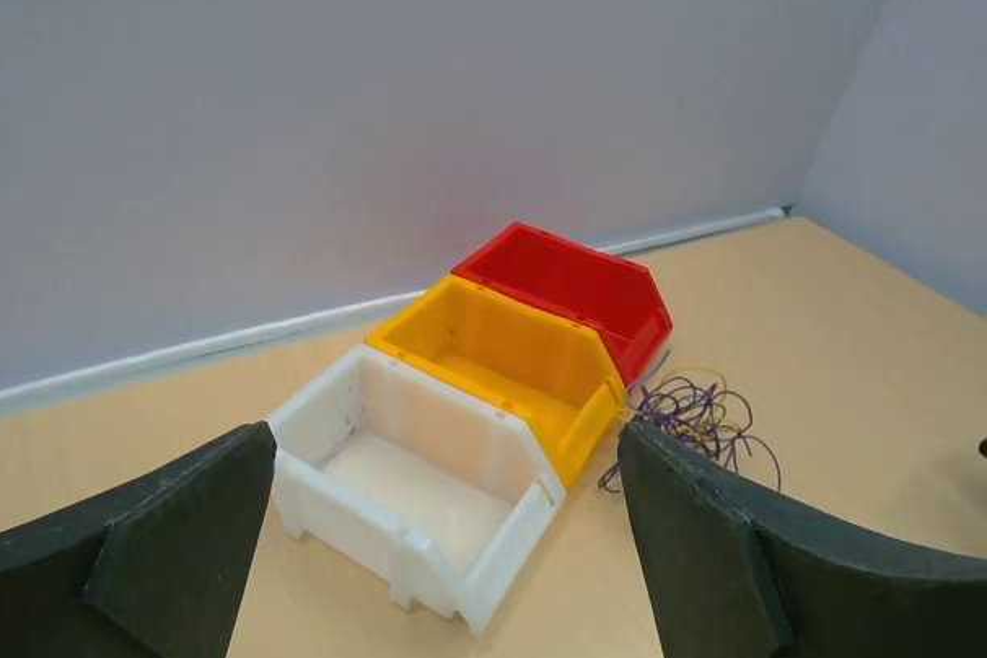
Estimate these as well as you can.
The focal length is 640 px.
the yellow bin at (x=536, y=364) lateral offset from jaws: 6.3cm right
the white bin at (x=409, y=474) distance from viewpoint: 47.8cm
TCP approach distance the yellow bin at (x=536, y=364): 26.3cm
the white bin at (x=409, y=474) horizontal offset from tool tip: 3.9cm left
